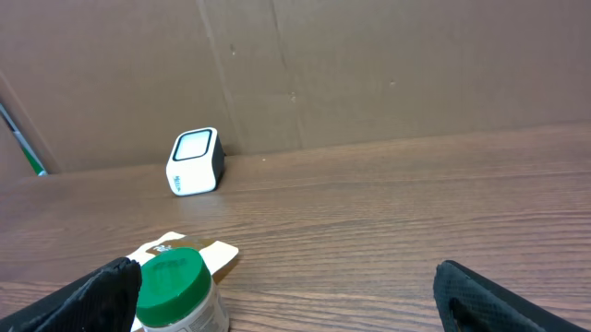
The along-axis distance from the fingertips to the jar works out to 0.096 m.
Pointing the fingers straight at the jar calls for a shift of 0.089 m to the left and 0.123 m down.
